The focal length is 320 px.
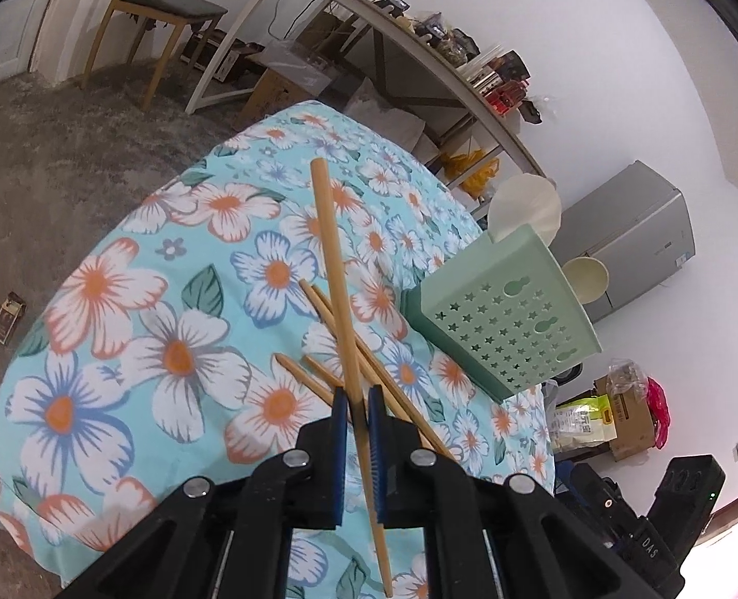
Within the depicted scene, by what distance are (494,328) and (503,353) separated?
0.128ft

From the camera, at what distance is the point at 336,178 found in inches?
12.03

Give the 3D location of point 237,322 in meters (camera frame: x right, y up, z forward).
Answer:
(-0.071, -0.012, 0.162)

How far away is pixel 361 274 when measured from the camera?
0.244m

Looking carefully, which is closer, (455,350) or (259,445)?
(259,445)

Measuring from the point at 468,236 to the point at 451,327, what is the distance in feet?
0.866

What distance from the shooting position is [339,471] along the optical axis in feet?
0.242

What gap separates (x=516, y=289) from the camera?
241mm

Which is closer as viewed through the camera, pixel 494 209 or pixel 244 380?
pixel 244 380

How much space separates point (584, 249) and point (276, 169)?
6.796 ft

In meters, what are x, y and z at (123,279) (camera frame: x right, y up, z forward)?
(-0.125, 0.013, 0.127)

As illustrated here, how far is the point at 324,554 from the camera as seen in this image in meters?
0.124

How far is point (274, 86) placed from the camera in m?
0.963

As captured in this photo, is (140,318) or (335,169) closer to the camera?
(140,318)

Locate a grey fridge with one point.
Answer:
(626, 236)

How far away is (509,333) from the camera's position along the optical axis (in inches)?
10.73

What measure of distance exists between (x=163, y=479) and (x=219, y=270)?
11.4cm

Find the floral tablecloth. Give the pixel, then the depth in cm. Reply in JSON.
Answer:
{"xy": [109, 304], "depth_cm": 11.7}

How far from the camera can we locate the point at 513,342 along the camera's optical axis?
28.2 cm
